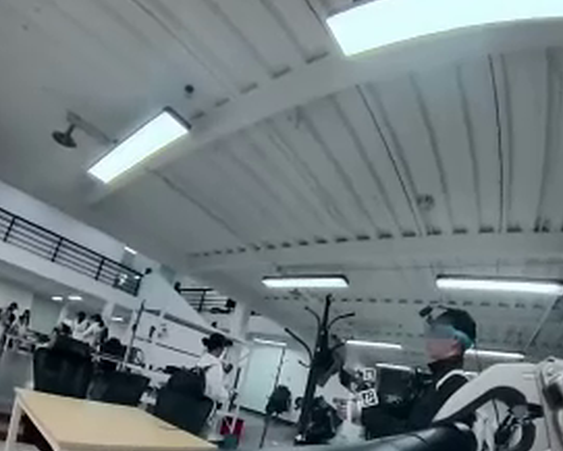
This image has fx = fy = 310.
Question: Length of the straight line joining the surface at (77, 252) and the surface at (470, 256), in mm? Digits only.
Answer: 5495

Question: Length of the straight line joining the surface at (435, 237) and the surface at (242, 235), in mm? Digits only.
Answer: 2152

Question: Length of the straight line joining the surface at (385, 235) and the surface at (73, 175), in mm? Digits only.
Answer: 3364

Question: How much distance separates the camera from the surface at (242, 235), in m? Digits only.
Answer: 3.852

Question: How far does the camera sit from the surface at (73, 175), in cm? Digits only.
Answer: 312.3

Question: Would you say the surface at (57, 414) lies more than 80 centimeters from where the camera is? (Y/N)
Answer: Y.

